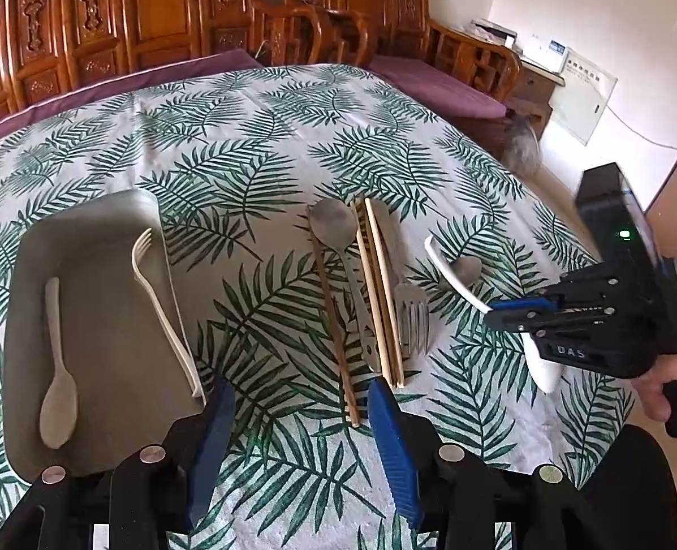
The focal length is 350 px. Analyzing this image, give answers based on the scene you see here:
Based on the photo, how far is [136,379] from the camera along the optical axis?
19.2cm

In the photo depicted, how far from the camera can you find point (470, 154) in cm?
49.4

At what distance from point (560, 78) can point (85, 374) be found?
1.98m

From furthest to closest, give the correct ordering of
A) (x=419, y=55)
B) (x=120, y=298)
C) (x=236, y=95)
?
(x=419, y=55) > (x=236, y=95) > (x=120, y=298)

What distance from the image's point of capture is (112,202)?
230 millimetres

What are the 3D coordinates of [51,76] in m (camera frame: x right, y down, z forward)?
(-0.947, -0.720, 0.738)

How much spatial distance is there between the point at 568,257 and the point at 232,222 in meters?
0.40

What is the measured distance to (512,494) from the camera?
65 millimetres

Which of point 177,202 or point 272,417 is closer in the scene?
point 272,417

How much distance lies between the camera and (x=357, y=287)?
279 mm

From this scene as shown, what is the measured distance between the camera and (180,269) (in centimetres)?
26.0

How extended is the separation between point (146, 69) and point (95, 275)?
1100mm

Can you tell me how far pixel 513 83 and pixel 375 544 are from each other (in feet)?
4.68

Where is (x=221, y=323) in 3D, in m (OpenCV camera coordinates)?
(-0.083, 0.034, 0.235)

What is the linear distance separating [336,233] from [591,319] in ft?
0.71

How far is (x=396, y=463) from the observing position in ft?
0.27

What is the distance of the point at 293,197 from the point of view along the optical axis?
13.40 inches

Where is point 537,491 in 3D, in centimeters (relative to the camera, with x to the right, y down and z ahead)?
(4.9, 4.9, 6.0)

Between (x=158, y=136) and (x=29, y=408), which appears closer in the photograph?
(x=29, y=408)

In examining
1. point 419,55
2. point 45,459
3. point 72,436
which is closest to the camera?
point 45,459

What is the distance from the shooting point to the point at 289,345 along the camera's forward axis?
0.23m

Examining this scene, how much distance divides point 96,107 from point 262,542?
26.17 inches
